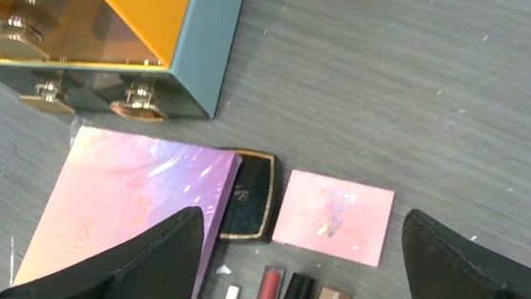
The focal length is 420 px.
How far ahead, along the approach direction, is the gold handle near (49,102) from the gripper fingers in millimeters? ~151 mm
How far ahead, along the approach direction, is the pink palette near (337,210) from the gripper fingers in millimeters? ~75 mm
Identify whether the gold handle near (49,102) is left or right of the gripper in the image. left
